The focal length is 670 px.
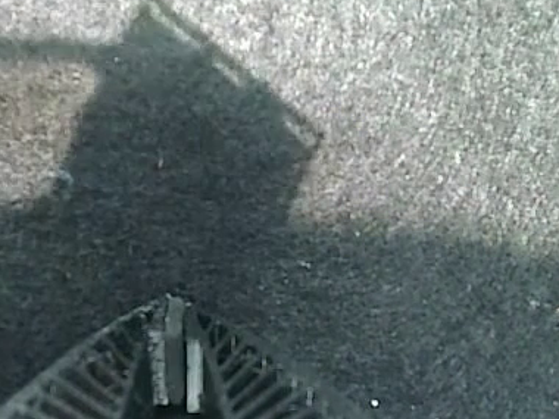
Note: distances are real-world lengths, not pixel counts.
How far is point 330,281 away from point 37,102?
0.069 meters

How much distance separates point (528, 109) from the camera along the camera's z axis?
0.144m

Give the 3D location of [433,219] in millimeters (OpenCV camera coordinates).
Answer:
(32, 2, 143)

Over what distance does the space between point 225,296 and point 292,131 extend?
0.036 metres

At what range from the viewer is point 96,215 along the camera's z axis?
129 millimetres

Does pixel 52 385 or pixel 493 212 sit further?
pixel 493 212

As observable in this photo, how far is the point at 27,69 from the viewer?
0.406 feet

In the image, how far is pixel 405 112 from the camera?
0.139 meters

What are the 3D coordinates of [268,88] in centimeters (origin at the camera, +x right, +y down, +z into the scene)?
(-0.2, -2.4, 13.3)

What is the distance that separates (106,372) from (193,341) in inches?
0.73

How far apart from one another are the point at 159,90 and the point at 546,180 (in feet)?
0.271

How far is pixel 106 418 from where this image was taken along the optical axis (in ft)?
0.346

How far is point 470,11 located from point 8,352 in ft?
0.372

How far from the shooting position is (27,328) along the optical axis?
0.129 m

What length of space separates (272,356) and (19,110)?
0.066 m

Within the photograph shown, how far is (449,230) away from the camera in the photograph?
144mm

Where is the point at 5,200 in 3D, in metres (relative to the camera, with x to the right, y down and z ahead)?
(-0.053, -0.002, 0.126)

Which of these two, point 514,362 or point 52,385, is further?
point 514,362

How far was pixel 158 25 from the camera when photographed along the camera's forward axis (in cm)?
12.7

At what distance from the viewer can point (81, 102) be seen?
126 mm

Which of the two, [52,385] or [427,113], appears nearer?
[52,385]
